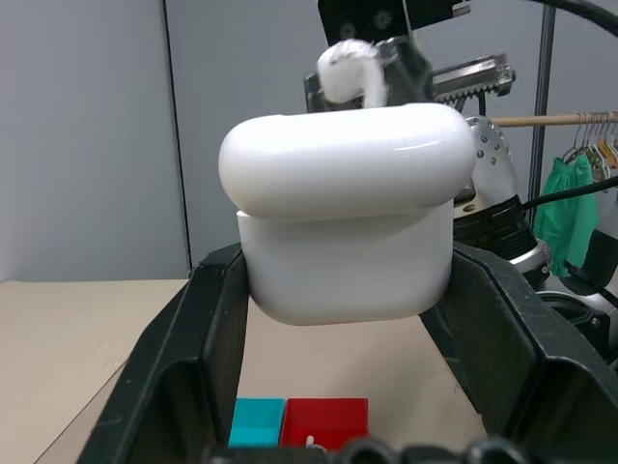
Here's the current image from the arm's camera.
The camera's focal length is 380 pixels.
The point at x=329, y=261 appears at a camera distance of 8.5 cm.
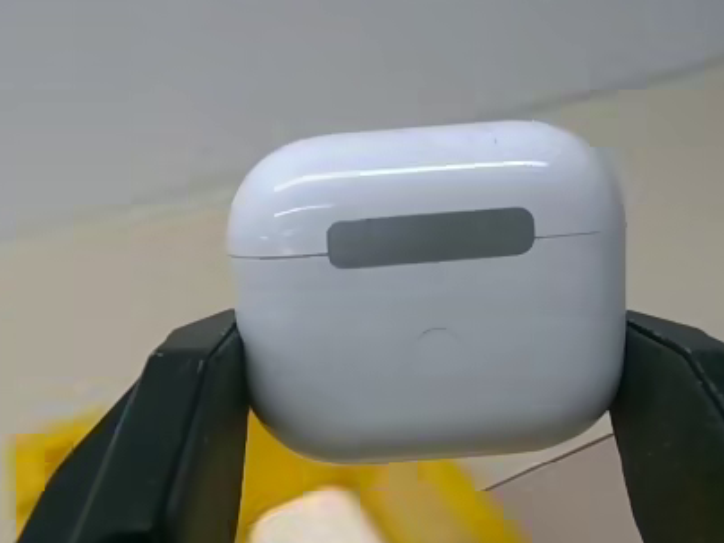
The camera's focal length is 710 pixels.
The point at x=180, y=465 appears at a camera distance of 6.5 cm.
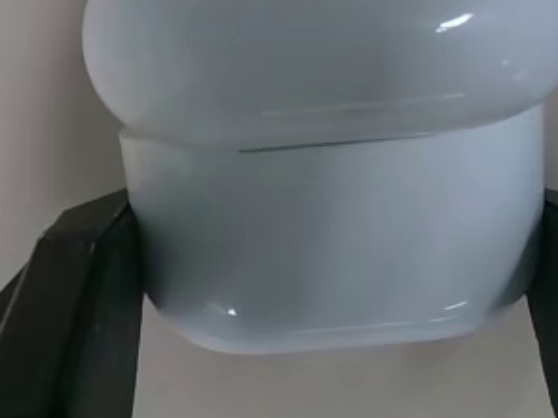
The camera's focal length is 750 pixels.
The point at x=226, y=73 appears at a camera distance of 7.4 cm.
